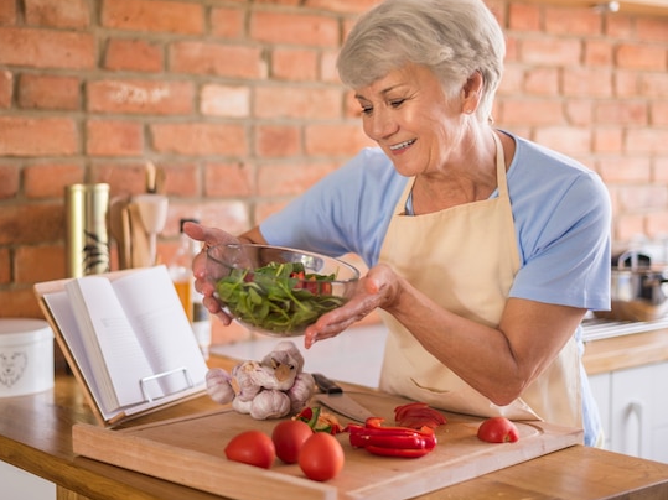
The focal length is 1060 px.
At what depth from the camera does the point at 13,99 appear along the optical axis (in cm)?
202

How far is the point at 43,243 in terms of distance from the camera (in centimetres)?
210

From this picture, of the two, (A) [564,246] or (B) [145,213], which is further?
(B) [145,213]

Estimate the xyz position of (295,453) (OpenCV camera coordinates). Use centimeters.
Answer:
(-5, 26, 135)

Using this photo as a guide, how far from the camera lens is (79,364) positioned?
164 cm

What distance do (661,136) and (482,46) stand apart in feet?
5.89

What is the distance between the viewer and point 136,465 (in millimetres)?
1391

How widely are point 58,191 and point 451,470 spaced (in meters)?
1.11

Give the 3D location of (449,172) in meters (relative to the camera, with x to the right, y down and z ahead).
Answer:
(0.19, -0.12, 1.71)

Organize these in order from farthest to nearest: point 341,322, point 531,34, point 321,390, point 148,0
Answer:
point 531,34, point 148,0, point 321,390, point 341,322

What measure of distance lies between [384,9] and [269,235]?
52 cm

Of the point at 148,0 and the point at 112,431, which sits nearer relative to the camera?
the point at 112,431

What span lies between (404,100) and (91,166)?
0.82 metres

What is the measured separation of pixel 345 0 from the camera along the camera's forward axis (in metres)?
2.50

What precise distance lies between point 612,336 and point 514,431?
1.06 meters

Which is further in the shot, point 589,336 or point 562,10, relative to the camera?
point 562,10

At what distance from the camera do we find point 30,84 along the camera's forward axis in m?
2.04

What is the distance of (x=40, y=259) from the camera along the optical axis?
6.88ft

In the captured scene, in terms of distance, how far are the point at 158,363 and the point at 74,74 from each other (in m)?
0.66

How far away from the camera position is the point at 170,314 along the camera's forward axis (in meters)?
1.84

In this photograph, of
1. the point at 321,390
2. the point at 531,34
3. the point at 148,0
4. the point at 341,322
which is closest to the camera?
the point at 341,322

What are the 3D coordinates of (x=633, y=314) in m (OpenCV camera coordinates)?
(0.74, 0.16, 2.63)

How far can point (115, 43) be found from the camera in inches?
84.5
